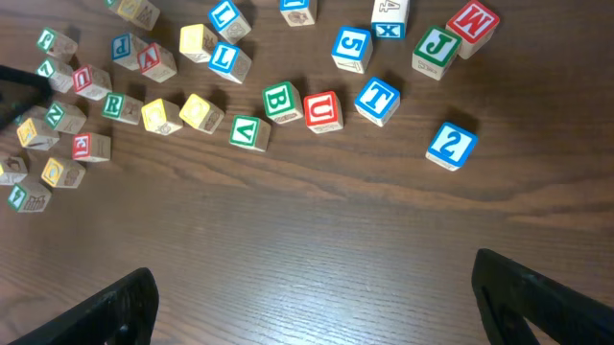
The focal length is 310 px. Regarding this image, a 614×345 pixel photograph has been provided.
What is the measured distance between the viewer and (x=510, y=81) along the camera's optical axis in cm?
27.2

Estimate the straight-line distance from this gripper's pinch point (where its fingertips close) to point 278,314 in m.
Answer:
0.245

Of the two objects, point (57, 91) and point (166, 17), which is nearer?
point (166, 17)

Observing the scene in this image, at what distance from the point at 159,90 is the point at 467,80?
34.8 cm

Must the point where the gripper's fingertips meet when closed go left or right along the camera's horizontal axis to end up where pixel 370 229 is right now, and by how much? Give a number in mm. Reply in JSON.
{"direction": "right", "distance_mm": 63}

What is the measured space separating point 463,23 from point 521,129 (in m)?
0.103

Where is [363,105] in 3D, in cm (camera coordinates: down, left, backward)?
(-5.8, -5.3, -27.8)

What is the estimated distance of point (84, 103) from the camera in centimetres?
42.6

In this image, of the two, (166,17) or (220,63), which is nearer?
(220,63)

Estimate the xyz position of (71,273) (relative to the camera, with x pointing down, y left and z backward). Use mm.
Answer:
(134, 304, -402)

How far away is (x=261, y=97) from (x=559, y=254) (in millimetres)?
309

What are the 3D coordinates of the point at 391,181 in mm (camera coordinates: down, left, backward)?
(10, -83, -294)

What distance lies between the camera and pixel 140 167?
38.6cm

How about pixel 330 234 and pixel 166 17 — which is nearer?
pixel 330 234

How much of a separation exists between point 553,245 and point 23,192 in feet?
1.932

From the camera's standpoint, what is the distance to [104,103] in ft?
1.365

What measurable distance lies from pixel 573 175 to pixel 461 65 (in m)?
0.130

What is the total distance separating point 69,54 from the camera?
43.9 cm

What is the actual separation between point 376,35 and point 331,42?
47mm

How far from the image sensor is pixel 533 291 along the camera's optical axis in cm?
7.0

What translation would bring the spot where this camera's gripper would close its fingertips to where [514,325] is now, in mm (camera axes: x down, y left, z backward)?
(6, -55, 14)

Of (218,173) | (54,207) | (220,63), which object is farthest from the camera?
(54,207)

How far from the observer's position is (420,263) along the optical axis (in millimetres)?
278

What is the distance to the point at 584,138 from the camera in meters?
0.251

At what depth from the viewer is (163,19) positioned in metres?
0.400

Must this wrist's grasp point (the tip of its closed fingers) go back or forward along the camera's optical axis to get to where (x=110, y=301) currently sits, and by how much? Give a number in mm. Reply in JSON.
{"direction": "back", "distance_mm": 20}

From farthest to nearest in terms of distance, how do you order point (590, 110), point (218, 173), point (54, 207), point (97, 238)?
point (54, 207) → point (97, 238) → point (218, 173) → point (590, 110)
